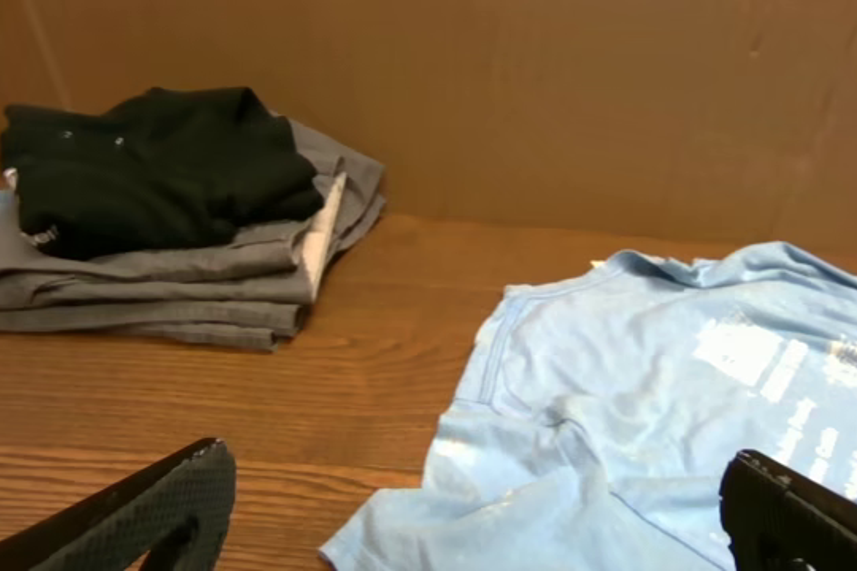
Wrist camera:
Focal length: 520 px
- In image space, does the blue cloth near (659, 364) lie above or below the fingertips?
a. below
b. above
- b
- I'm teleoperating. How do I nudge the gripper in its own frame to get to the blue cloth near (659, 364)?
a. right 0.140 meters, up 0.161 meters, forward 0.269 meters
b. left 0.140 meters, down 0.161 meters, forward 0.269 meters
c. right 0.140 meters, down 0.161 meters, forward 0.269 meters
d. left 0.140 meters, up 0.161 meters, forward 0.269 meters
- c
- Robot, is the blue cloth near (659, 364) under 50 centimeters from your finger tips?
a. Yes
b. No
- a
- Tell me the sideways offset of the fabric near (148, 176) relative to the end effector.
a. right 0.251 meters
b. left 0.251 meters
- b
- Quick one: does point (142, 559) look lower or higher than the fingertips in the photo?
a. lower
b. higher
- a
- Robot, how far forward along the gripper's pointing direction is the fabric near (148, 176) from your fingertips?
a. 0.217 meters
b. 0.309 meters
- b
